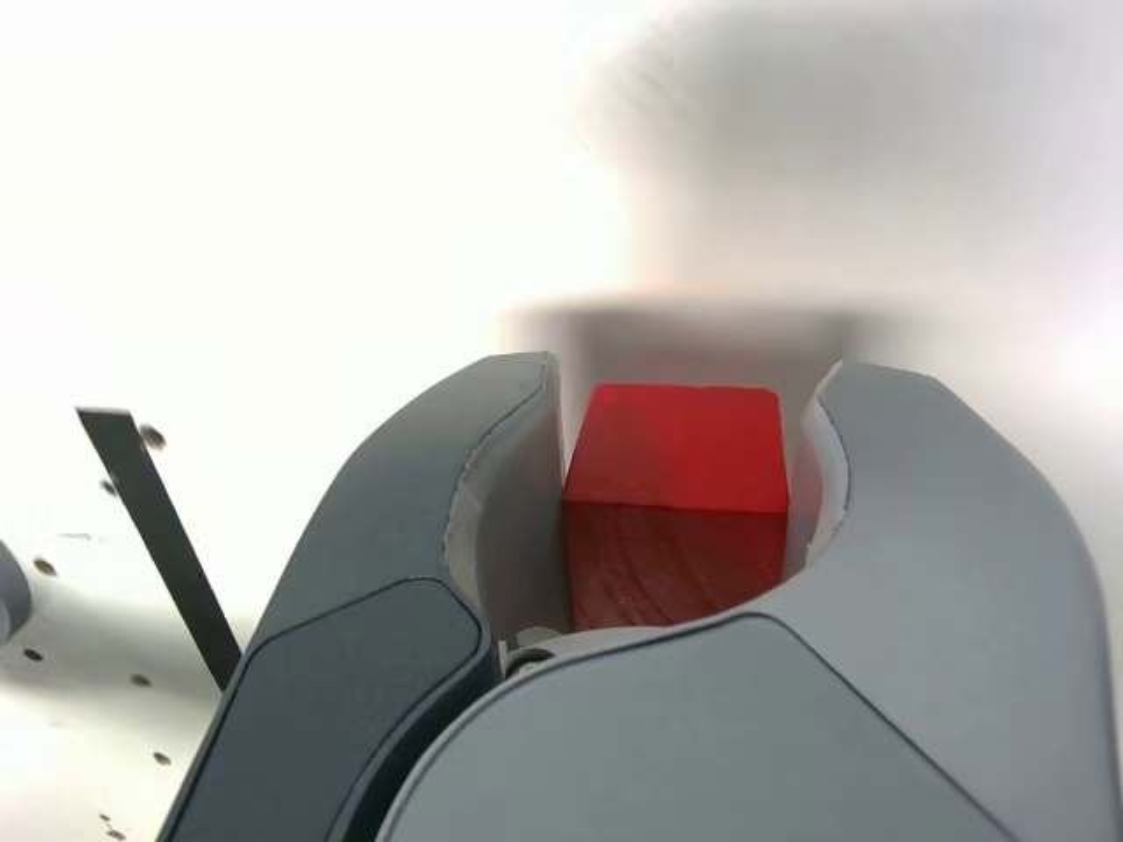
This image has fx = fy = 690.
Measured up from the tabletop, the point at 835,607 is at 4 in.
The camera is 6 in above the tabletop.
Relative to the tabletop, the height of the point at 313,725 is 5 in.
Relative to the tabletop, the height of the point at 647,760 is 5 in.
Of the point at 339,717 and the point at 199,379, the point at 199,379 is lower.
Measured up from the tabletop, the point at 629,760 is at 5 in.
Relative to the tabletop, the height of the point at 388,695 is 5 in.
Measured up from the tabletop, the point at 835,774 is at 5 in.
